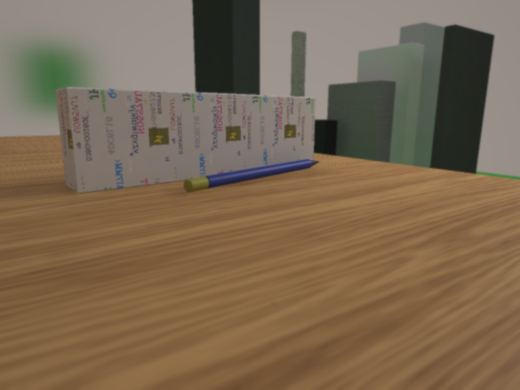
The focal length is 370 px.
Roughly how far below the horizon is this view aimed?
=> 13°
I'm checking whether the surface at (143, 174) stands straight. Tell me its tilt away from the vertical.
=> 0°
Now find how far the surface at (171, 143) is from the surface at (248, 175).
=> 53 mm
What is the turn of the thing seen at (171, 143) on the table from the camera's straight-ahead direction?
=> 51°
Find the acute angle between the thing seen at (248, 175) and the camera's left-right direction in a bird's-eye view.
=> 50°
